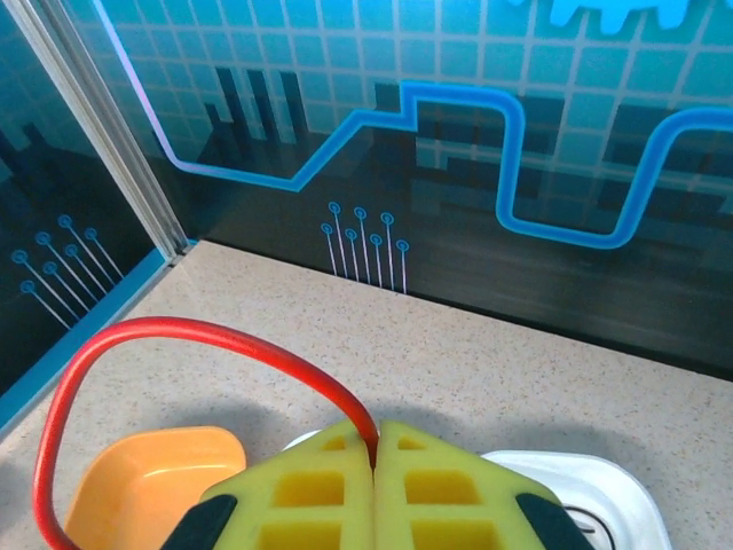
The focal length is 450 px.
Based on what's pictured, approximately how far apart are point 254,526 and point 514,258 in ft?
1.60

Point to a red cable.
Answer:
(174,332)

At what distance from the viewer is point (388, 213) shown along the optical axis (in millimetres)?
542

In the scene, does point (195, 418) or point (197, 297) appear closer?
point (195, 418)

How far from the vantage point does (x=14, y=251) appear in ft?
1.86

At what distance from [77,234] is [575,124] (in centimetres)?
65.1

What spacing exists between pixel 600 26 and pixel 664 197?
6.24 inches

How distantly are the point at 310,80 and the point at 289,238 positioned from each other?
0.828ft

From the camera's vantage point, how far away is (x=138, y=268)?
74.8 centimetres

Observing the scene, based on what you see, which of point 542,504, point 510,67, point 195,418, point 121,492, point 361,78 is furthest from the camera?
point 195,418

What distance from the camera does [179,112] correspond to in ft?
1.88

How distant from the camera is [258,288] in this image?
0.67 meters

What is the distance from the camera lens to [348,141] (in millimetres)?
492

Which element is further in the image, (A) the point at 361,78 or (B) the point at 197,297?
(B) the point at 197,297

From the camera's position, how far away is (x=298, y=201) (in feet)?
1.95

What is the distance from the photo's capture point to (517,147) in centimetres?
41.6

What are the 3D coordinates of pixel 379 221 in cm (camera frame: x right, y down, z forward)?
(1.4, -7.2, 55.7)

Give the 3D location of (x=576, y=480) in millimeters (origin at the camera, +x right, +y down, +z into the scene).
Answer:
(191, 184, 408)
